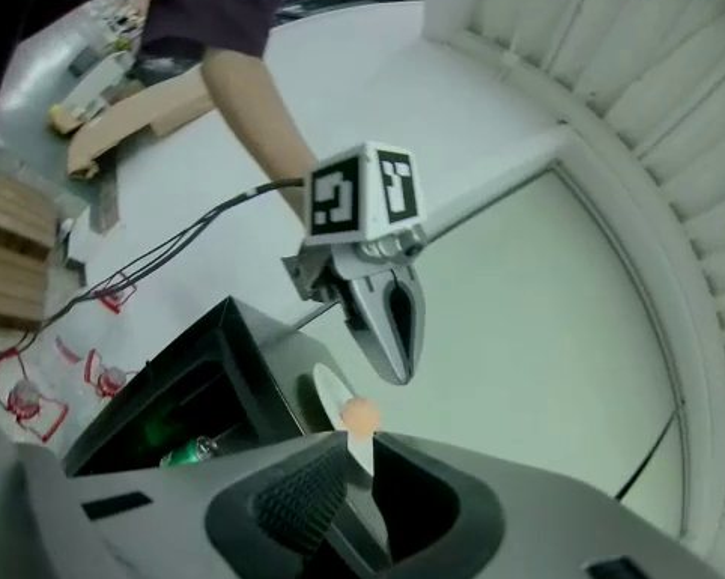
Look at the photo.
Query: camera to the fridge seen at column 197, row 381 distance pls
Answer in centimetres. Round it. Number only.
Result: 18
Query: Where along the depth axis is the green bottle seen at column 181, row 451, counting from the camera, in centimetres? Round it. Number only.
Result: 27
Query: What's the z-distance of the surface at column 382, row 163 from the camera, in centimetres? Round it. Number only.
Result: 15
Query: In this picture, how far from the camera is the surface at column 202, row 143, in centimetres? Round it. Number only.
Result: 78
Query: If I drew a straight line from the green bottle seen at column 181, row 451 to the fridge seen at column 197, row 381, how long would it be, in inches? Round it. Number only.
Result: 10
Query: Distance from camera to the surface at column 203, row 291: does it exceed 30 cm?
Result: yes
